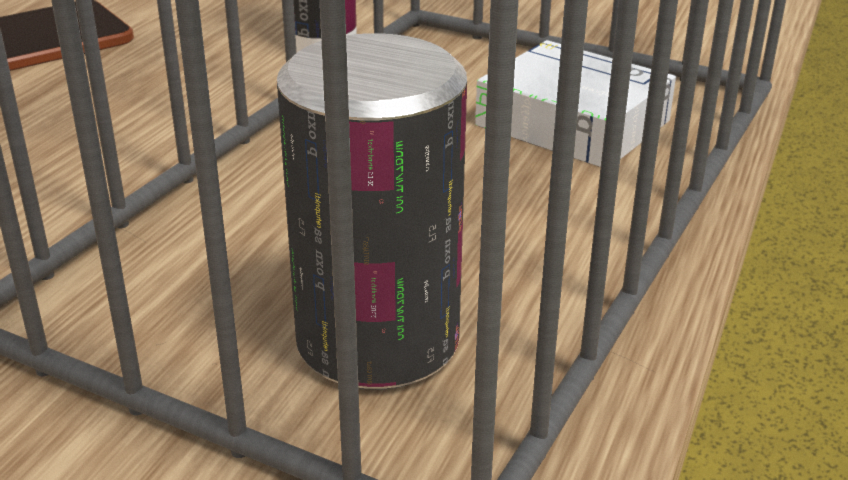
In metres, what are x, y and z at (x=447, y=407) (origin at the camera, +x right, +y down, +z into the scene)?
(0.009, 0.063, 0.403)

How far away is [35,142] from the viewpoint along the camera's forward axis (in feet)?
1.907

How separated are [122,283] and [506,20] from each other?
0.610 feet

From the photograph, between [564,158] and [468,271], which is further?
[468,271]

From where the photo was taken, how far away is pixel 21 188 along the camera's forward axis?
446mm

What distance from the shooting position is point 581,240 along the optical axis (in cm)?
50.1

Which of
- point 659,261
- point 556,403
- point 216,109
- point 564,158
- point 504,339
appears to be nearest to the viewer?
point 564,158

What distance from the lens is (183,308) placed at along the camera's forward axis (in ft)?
1.490

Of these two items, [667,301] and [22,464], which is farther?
[667,301]

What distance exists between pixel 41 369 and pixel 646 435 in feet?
0.756

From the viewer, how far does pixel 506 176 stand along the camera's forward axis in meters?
0.268

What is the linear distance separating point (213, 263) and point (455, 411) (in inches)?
4.61

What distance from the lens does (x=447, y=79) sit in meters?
0.359

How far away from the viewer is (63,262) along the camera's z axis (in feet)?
1.557

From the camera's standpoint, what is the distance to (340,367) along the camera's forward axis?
1.080ft

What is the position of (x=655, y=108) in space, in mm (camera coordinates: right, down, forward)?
(87, -49, 400)

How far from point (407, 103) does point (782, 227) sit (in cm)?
182.3

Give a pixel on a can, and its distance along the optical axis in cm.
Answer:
(388, 205), 36.2 cm
